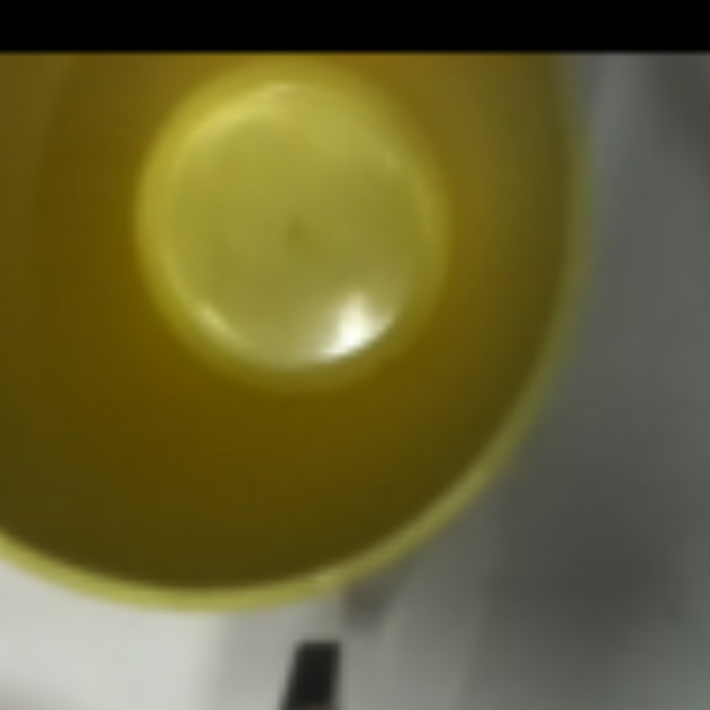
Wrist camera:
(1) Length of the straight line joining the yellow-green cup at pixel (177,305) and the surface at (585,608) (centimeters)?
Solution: About 9.8 centimeters.
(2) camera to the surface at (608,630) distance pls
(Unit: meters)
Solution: About 0.174 meters.
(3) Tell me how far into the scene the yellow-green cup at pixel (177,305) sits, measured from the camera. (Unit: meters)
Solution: About 0.179 meters.
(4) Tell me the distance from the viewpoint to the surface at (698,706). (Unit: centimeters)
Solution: About 17.3 centimeters.
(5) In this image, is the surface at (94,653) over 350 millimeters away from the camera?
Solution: No.
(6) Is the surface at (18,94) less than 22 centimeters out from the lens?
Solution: Yes.
